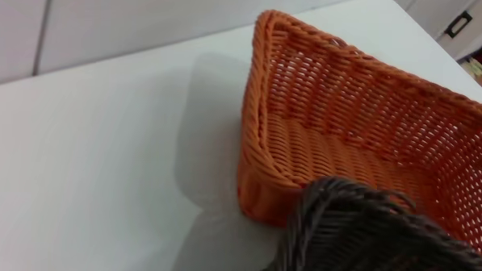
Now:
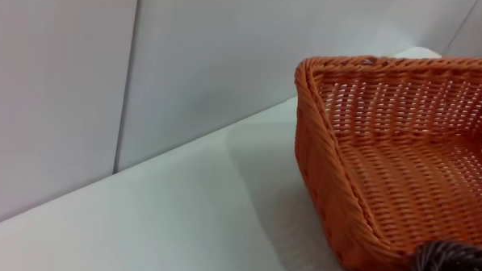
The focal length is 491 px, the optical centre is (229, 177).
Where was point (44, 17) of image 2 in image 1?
out of view
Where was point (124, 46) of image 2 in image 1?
out of view
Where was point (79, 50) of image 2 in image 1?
out of view
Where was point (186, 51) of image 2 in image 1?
out of view
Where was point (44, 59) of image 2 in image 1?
out of view
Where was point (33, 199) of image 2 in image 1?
out of view
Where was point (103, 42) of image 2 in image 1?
out of view
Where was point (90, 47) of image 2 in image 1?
out of view
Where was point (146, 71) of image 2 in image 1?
out of view
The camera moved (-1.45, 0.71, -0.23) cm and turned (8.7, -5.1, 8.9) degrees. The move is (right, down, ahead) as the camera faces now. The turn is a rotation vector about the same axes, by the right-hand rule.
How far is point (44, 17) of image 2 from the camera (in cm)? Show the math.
In image 1: out of view, so can't triangulate
Depth by eye ≈ 32.8 cm
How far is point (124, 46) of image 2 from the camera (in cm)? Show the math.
In image 1: out of view, so can't triangulate
Depth by eye ≈ 39.6 cm
